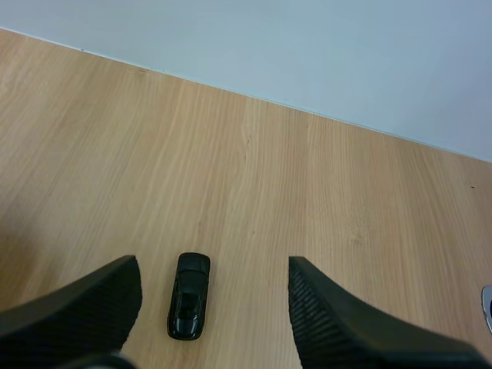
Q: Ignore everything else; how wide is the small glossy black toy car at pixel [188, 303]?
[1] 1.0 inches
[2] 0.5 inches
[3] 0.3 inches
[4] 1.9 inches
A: 1
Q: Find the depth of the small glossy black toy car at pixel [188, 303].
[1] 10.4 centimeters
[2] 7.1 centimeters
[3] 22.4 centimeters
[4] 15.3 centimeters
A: 3
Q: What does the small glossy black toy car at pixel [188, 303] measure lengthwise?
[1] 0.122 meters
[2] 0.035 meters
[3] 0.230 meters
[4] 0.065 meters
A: 4
